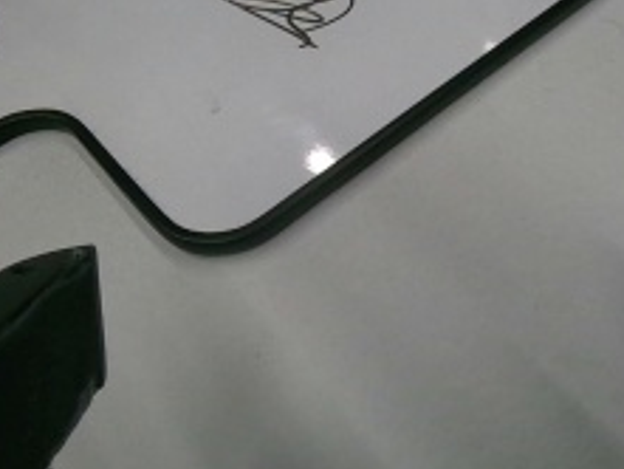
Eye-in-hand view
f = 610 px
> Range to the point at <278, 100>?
6.5 inches
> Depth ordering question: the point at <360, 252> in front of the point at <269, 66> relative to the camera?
yes
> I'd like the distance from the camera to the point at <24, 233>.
6.1 inches
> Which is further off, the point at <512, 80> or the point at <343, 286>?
the point at <512, 80>
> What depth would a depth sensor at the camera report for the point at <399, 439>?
4.6 inches
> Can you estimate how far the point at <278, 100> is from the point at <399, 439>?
3.7 inches
